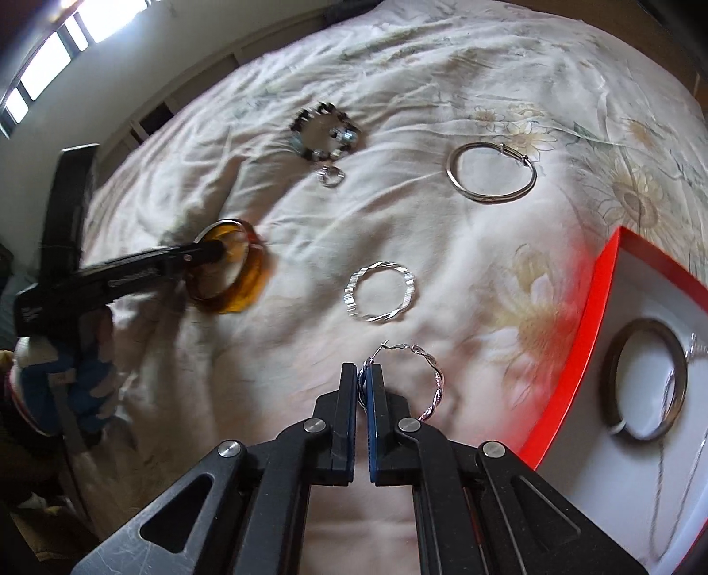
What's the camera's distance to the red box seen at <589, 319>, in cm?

The depth is 10.2 centimetres.

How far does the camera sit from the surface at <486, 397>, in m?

The camera is 0.117 metres from the surface at <486, 397>.

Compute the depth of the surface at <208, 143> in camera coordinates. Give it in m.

Its depth is about 0.262 metres.

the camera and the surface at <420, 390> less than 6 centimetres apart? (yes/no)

no

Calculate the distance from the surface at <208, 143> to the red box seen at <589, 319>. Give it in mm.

The distance is about 405 millimetres.

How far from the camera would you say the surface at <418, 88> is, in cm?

I'd say 21.3 centimetres.

